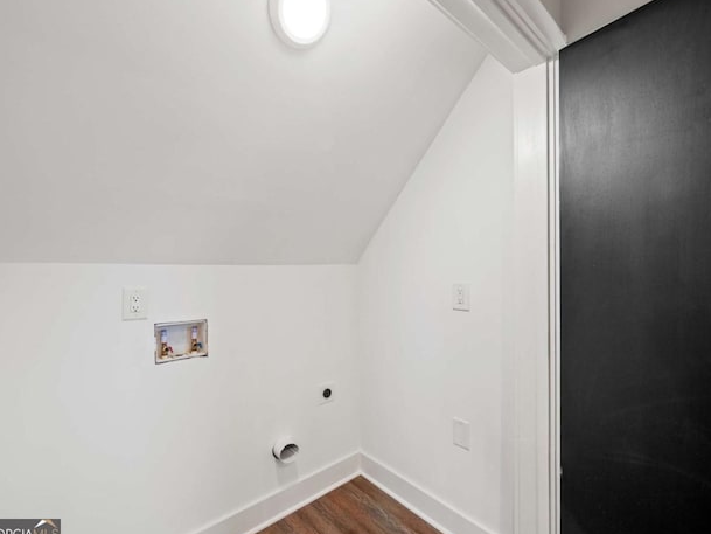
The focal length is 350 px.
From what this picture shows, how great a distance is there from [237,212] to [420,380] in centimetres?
121

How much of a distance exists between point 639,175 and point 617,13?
459 millimetres

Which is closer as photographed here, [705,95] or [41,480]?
[705,95]

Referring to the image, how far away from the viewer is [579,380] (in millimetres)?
1039

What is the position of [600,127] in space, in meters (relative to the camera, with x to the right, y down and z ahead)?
(0.69, -0.39, 0.98)

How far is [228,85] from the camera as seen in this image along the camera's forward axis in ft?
3.66

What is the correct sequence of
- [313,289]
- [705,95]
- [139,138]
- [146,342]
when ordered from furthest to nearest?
[313,289]
[146,342]
[139,138]
[705,95]

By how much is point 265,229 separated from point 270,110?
0.54 metres

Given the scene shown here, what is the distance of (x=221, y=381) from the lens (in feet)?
5.19

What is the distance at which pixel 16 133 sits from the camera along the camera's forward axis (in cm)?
93

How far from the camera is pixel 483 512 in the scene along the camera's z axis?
1518mm

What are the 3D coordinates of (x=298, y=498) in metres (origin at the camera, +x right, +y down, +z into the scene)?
(-0.30, 1.22, 1.83)

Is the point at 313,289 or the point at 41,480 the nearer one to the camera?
the point at 41,480

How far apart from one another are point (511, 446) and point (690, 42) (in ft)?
4.55

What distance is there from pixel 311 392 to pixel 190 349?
71cm

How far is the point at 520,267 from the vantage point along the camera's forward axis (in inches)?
47.1

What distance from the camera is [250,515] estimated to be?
1.64 m

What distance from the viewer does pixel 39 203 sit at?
3.50 ft

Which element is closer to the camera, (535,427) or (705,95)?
(705,95)

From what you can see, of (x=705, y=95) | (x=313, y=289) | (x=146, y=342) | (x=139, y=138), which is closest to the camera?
(x=705, y=95)

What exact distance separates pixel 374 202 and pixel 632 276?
45.7 inches

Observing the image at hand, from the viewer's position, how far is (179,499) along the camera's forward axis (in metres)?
1.45

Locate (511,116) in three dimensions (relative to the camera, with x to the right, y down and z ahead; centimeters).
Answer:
(61, -59, 137)
